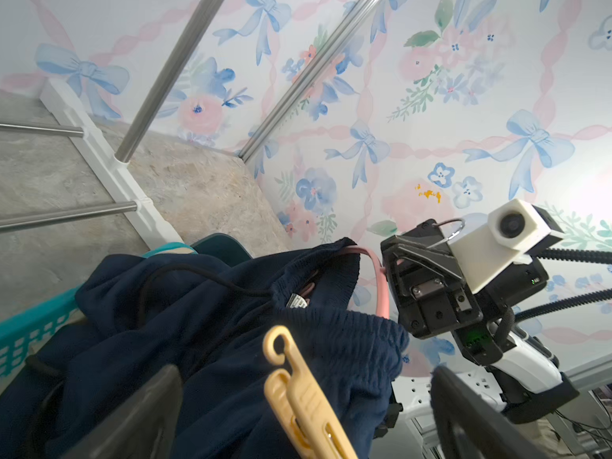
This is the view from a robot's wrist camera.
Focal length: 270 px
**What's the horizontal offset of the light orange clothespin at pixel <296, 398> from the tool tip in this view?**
0.6 cm left

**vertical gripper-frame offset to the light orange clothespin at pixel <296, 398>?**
1.6 cm down

